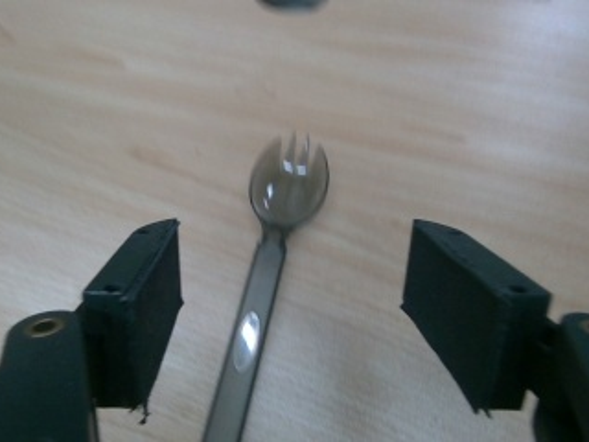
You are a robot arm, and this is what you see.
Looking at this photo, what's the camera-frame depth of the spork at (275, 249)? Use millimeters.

150 mm

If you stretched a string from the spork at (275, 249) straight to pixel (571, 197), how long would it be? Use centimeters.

12.5 cm

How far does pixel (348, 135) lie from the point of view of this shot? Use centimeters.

18.6 cm

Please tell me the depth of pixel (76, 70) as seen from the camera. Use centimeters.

19.8 cm

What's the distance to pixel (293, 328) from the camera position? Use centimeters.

13.6 cm

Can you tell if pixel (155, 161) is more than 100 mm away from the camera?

yes

